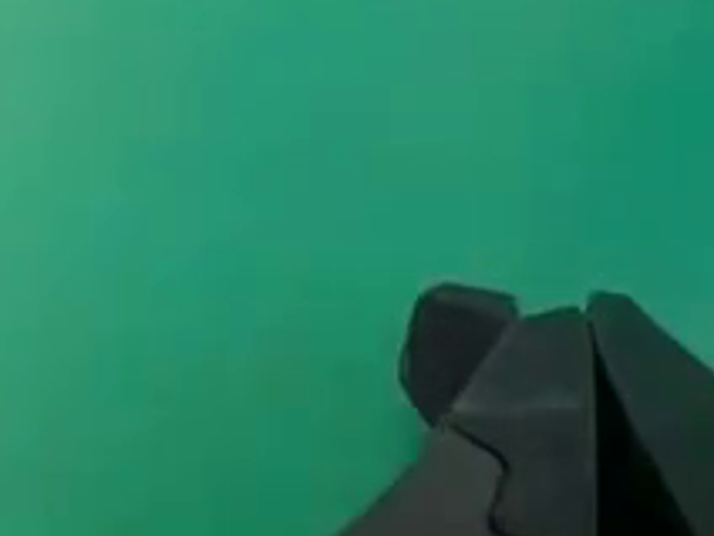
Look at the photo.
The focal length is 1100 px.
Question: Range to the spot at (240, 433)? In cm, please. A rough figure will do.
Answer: ~13 cm

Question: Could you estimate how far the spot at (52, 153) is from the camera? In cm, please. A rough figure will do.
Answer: ~14 cm

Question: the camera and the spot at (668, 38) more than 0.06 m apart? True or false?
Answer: True

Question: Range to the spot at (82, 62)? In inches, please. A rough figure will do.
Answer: ~6 in

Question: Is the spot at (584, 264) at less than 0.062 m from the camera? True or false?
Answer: False

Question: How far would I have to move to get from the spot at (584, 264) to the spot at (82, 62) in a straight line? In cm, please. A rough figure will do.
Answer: ~7 cm

